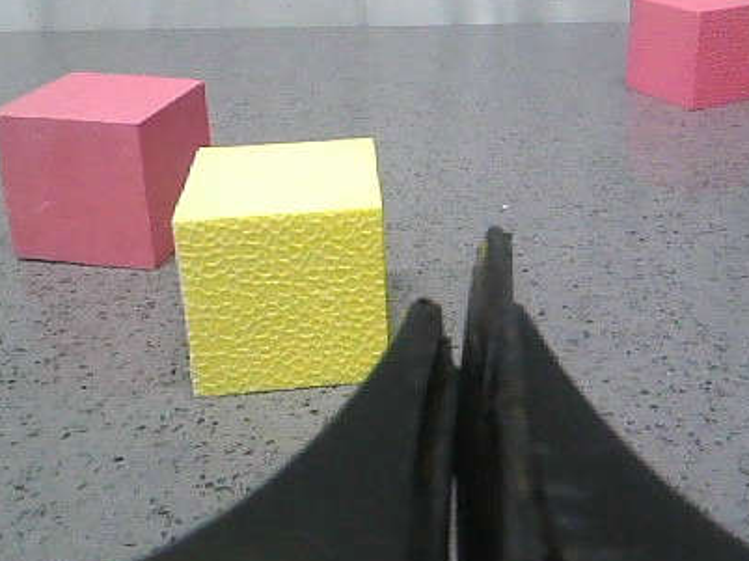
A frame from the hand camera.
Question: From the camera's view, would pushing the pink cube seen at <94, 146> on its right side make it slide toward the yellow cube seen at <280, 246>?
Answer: no

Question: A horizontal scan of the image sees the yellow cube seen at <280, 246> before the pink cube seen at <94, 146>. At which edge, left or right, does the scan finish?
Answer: left

